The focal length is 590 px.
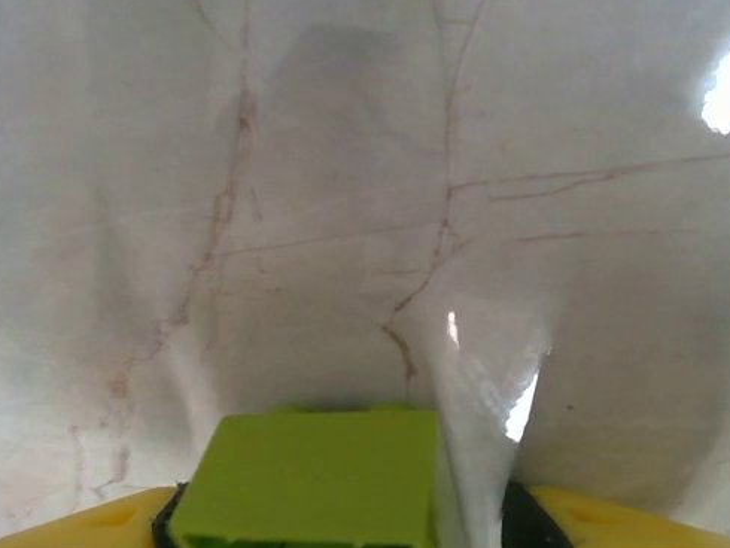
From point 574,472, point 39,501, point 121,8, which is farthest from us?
point 39,501

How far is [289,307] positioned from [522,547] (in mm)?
49

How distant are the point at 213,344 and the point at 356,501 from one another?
31 mm

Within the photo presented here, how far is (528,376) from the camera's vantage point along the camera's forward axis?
0.076 metres

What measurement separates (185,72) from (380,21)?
21 mm

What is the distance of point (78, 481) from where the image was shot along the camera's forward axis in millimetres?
109

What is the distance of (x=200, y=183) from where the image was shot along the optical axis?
0.223 ft

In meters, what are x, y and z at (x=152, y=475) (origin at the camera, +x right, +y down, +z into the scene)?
(-0.039, 0.037, 0.103)

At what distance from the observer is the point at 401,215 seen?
6.6 centimetres

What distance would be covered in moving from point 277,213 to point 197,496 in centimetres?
3.6

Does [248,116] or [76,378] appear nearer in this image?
[248,116]

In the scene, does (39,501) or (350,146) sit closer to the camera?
(350,146)

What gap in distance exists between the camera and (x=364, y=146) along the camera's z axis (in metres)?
0.062

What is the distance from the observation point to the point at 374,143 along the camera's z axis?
0.062 metres

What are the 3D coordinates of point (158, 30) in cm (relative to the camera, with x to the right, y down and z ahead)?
(-2.1, -2.5, 5.9)

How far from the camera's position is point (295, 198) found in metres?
0.067

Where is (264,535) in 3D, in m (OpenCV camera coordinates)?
(-0.011, 0.030, 0.065)

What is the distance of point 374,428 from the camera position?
74 mm

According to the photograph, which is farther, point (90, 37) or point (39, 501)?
point (39, 501)

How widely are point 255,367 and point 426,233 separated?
3.3 cm

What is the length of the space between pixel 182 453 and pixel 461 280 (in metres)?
0.059

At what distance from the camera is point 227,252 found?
0.239 feet

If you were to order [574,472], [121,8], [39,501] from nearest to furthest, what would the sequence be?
[121,8], [574,472], [39,501]
